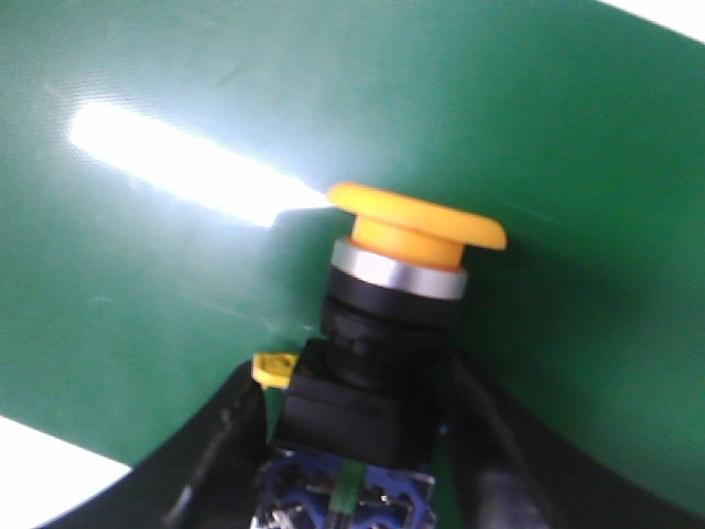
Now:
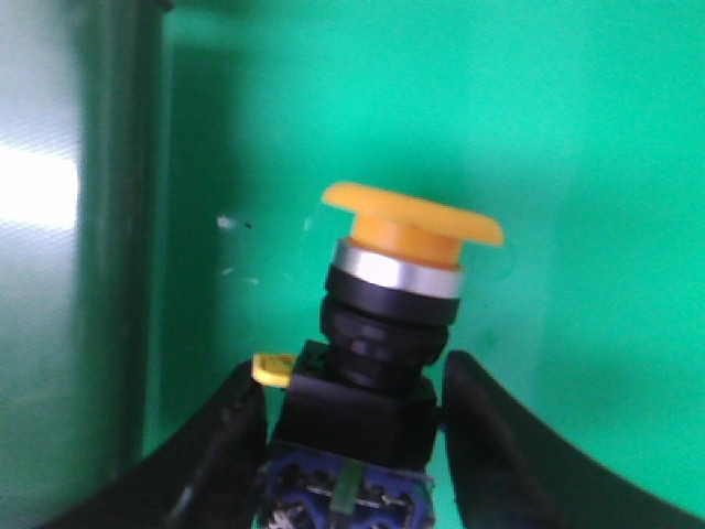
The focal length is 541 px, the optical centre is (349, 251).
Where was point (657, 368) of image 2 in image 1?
out of view
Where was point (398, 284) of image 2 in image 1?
moved
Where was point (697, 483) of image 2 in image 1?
out of view
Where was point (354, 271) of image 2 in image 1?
moved
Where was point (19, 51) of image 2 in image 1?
out of view
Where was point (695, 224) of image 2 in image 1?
out of view
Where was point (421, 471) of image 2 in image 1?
on the gripper
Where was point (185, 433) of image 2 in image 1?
on the gripper
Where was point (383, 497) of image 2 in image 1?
moved
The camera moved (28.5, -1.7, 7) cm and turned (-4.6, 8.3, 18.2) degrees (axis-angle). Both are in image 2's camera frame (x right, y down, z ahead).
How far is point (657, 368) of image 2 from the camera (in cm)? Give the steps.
In image 1: out of view, so can't triangulate
Estimated depth: about 19.5 cm
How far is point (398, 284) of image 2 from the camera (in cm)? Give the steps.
In image 1: it moved, so can't triangulate
Estimated depth: about 9.8 cm
